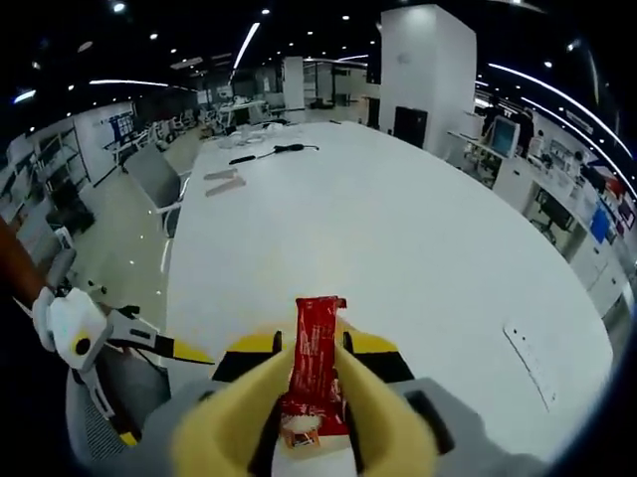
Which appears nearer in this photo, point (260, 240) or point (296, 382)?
point (296, 382)

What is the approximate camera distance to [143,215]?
2.22m

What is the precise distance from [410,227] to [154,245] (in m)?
2.33

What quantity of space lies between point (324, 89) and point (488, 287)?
20.863 ft

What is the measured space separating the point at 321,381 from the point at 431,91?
9.443 feet

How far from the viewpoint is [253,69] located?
427.3 centimetres

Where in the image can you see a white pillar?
(423, 70)

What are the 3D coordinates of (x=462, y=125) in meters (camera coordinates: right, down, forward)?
(1.711, -1.343, 1.714)

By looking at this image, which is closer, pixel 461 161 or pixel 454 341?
pixel 454 341

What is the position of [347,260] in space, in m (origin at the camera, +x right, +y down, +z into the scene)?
(0.064, 0.039, 0.408)

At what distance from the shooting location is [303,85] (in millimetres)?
4689

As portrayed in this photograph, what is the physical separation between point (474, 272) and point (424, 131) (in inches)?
97.94

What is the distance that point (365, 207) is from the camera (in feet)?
1.80

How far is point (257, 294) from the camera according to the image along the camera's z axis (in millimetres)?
350

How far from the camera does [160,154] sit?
1.09m

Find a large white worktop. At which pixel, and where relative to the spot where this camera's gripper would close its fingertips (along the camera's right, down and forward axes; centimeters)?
(399,248), offset (17.1, -3.8, 30.1)

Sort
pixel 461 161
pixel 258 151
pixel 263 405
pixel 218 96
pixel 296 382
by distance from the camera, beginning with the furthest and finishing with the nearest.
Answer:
pixel 218 96
pixel 461 161
pixel 258 151
pixel 296 382
pixel 263 405

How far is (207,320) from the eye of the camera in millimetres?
307

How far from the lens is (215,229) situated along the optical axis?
49.0 cm
